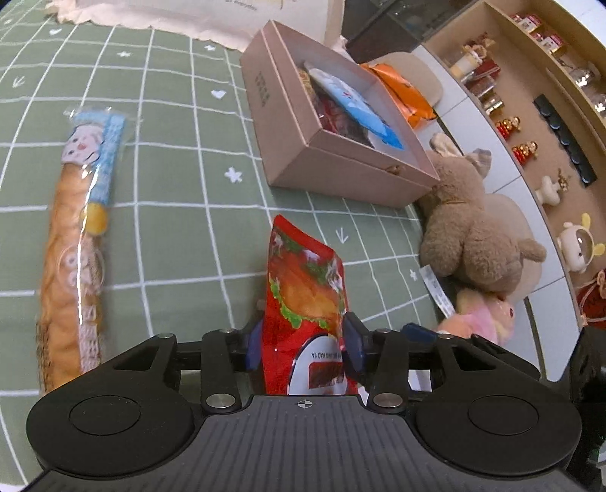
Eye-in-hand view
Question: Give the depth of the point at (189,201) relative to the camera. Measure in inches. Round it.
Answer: 7 in

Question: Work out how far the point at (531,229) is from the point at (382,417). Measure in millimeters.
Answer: 1108 mm

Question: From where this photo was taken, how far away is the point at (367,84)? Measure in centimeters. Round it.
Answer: 36 cm

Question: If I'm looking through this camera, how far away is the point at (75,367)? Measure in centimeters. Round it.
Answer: 7 cm

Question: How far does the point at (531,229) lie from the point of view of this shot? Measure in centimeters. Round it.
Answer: 79 cm

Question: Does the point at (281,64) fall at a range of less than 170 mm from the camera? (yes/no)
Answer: no

